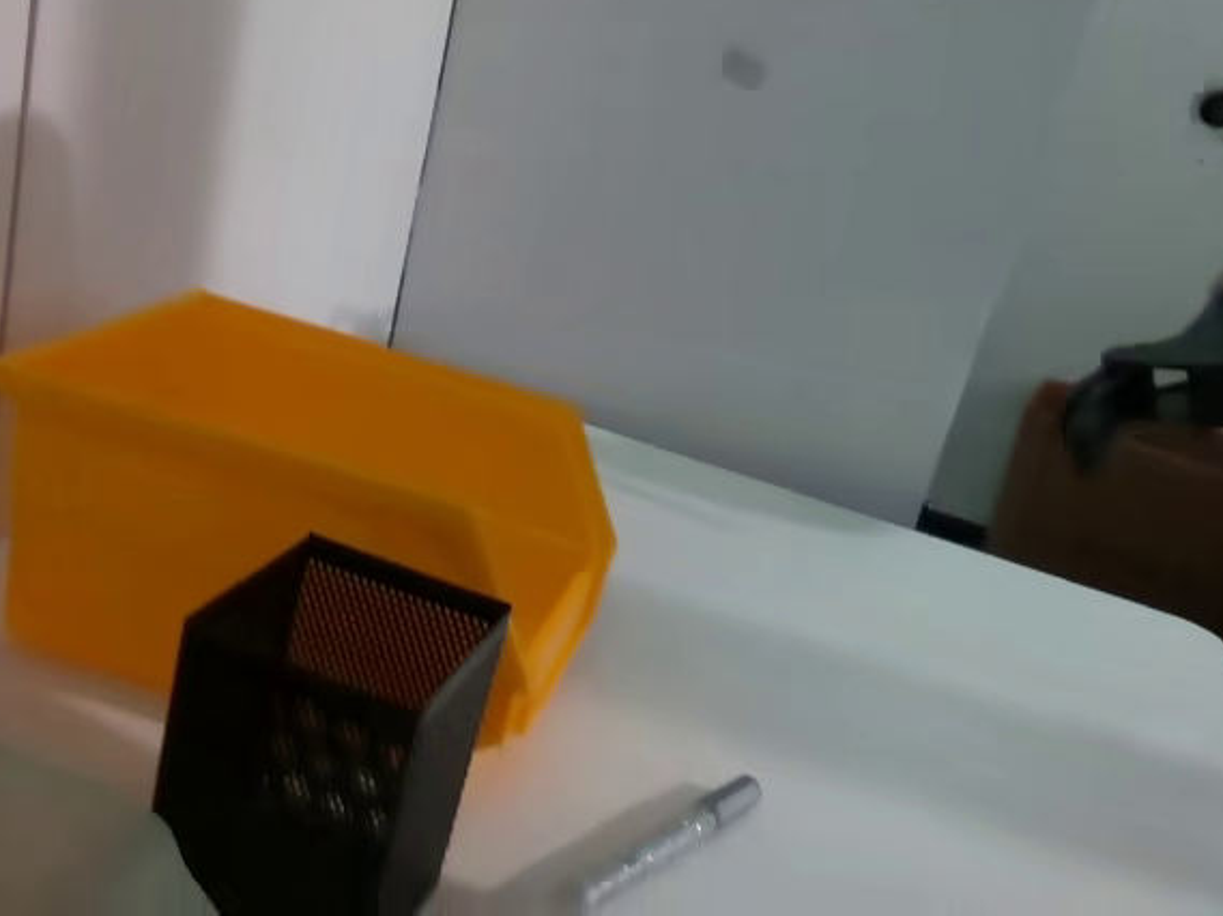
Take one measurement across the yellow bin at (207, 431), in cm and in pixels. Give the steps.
Physical span ≈ 23.8 cm
Edge pixels: (16, 442), (592, 614)
Apparent span = √((592 - 16)² + (614 - 442)²) = 601 px
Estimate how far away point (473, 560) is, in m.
0.447
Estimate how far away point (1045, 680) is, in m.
0.690
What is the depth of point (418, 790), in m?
0.368
